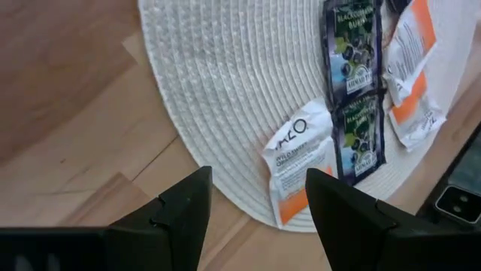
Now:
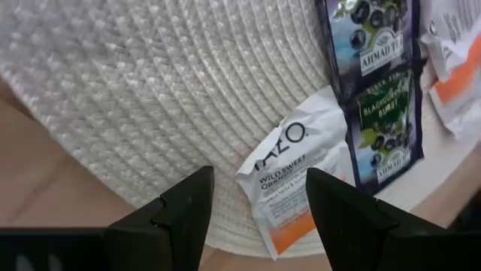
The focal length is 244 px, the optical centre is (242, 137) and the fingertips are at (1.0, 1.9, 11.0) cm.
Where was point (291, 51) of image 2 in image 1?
[304, 71]
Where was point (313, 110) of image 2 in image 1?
[312, 111]
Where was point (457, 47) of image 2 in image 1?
[405, 84]
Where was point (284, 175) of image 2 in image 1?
[292, 156]
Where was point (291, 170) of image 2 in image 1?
[297, 153]
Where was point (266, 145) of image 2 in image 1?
[282, 132]
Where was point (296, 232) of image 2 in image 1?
[297, 206]
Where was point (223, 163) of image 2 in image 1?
[256, 143]
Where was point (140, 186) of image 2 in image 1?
[204, 149]
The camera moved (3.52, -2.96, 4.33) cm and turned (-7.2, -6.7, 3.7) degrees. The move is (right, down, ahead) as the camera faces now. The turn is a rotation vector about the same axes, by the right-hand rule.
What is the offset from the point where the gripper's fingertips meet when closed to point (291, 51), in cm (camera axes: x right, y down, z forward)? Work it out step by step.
Match in image 1: (304, 71)
Lens distortion: small
Without the rotation = (304, 71) rotated by (7.2, 6.7, -3.7) degrees = (333, 28)
Disparity in x = 333 − 291 = 42 px
Pixels from centre = 333 − 242 = 91 px
Depth = (focal length × move right − pixels from centre × move ahead) / disparity = (244 × 3.52 − 91 × 4.33) / 42 = (858.88 − 394.03) / 42 = 464.85 / 42 = 11.1 cm
Right of the camera = (x − centre x) × depth / focal length = (291 − 242) × 11.1 / 244 = 2.2 cm
Down from the camera = (y − centre y) × depth / focal length = (51 − 137) × 11.1 / 244 = -3.9 cm
From the fingertips = (right, down, depth) − fingertips = (2.2, -3.9, 11.1) − (1.0, 1.9, 11.0) = (1.2, -5.8, 0.1) cm
Between the fingers? no
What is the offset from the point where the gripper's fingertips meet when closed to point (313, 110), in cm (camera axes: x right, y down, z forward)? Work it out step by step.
Match in image 1: (312, 111)
Lens distortion: small
Without the rotation = (312, 111) rotated by (7.2, 6.7, -3.7) degrees = (343, 72)
Disparity in y = 72 − 110 = -38 px
Pixels from centre = 72 − 137 = -65 px
Depth = (focal length × move down − pixels from centre × move ahead) / disparity = (244 × (-2.96) − (-65) × 4.33) / (-38) = (-722.24 − (-281.45)) / (-38) = -440.79 / (-38) = 11.6 cm
Right of the camera = (x − centre x) × depth / focal length = (313 − 242) × 11.6 / 244 = 3.4 cm
Down from the camera = (y − centre y) × depth / focal length = (110 − 137) × 11.6 / 244 = -1.3 cm
From the fingertips = (right, down, depth) − fingertips = (3.4, -1.3, 11.6) − (1.0, 1.9, 11.0) = (2.4, -3.2, 0.6) cm
Between the fingers? no
